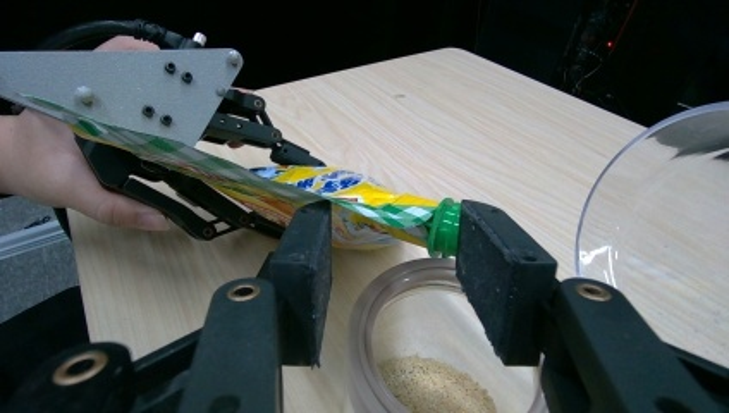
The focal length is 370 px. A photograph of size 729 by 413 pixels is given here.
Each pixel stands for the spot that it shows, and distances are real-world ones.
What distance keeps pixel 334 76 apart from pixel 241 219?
0.356 m

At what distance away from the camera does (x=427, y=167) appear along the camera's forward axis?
377 mm

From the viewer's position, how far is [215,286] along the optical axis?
258mm

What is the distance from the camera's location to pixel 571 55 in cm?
171.4

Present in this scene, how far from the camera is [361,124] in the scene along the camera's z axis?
43.4 cm

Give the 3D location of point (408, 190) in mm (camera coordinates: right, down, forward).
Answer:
(43, -16, 349)

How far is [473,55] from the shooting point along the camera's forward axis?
0.626 meters

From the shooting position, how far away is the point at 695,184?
117mm

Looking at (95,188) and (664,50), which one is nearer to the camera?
(95,188)

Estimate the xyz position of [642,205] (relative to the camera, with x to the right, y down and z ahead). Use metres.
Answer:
(0.097, -0.001, 0.129)

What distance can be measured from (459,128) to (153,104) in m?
0.355

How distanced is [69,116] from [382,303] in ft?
0.441

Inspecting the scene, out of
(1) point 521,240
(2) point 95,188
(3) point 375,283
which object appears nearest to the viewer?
(1) point 521,240

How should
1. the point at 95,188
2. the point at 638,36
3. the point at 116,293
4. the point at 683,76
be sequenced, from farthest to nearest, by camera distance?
1. the point at 638,36
2. the point at 683,76
3. the point at 116,293
4. the point at 95,188

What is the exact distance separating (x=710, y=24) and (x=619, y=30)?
384mm

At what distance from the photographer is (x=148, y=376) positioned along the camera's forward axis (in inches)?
2.47

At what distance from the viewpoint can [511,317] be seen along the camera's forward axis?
77mm

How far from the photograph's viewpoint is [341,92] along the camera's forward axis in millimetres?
498

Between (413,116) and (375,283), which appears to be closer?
(375,283)

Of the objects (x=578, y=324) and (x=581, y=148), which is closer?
(x=578, y=324)

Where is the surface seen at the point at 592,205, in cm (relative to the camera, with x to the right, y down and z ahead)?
(8.4, -0.1, 13.5)

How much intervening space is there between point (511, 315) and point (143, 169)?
0.192 metres

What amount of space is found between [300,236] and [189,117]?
10.9cm
